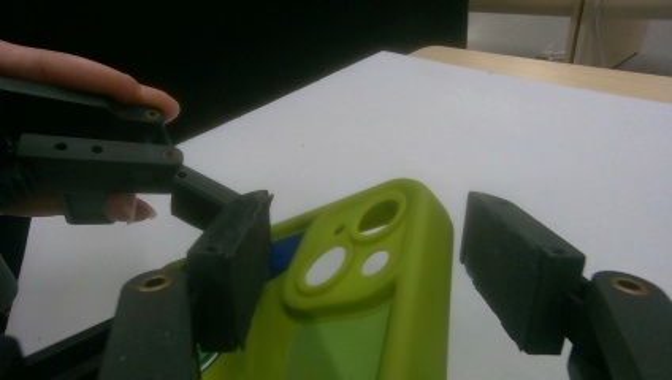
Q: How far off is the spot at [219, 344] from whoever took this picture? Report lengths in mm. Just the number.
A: 66
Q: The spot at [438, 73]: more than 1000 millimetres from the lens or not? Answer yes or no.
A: No.
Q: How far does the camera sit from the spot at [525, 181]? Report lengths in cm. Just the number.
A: 24
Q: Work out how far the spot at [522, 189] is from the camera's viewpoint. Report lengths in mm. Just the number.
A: 239
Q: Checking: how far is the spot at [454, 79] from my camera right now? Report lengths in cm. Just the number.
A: 40
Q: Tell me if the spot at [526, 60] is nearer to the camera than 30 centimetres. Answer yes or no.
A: No.
